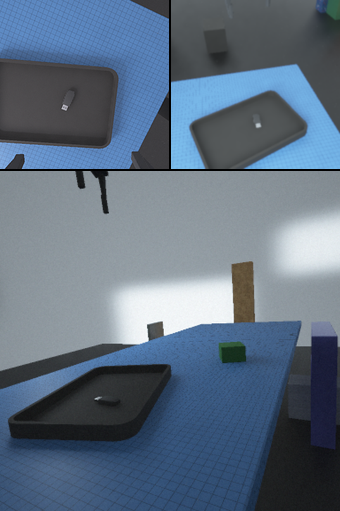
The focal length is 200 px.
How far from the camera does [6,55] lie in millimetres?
441

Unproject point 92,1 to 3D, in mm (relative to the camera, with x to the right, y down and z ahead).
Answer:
(17, -176, 435)

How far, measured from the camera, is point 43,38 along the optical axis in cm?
44.0

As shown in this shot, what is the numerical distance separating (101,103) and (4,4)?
11.79 inches

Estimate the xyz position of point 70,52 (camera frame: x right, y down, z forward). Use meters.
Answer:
(-0.031, -0.069, 0.449)

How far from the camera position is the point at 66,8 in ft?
1.42

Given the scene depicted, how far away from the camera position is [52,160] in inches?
19.12

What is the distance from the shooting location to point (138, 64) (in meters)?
0.46

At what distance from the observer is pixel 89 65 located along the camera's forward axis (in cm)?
45.6

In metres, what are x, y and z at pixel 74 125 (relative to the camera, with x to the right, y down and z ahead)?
(-0.023, 0.095, 0.472)

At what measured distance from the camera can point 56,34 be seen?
1.445 feet

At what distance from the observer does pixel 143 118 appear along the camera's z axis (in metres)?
0.48

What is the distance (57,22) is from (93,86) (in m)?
0.16

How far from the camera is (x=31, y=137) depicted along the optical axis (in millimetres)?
470
